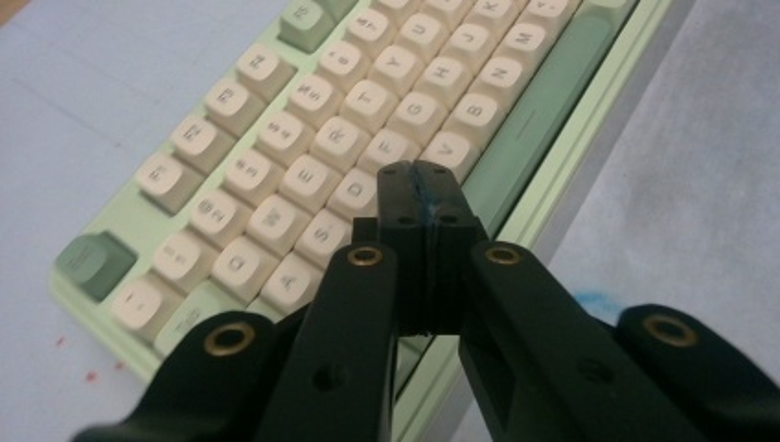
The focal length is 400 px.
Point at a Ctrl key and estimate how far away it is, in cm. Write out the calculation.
Pixel: (96, 260)
Edges: (72, 242), (119, 281)
Apparent size = sqrt((119 - 72)**2 + (281 - 242)**2) = 61 px
True size ~ 2.0 cm
Distance = focal length * true size / apparent size = 400 * 2.0 / 61 = 13.1 cm
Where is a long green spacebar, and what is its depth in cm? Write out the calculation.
Pixel: (503, 172)
Edges: (515, 106), (555, 132)
Apparent size = sqrt((555 - 515)**2 + (132 - 106)**2) = 48 px
True size ~ 1.7 cm
Distance = focal length * true size / apparent size = 400 * 1.7 / 48 = 14.2 cm
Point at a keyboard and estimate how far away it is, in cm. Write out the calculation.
Pixel: (470, 85)
Edges: (72, 242), (650, 39)
Apparent size = sqrt((650 - 72)**2 + (242 - 39)**2) = 613 px
True size ~ 22.5 cm
Distance = focal length * true size / apparent size = 400 * 22.5 / 613 = 14.7 cm
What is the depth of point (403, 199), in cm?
9.4
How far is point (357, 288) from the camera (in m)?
0.07
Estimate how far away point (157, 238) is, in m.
0.14
